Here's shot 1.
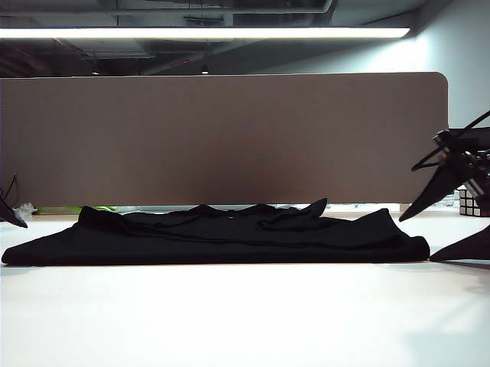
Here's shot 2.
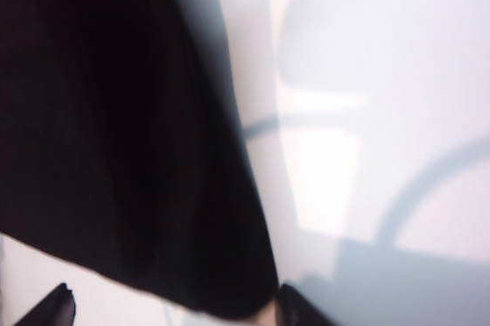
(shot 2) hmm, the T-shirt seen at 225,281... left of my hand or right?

right

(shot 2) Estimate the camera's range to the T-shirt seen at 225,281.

about 12 cm

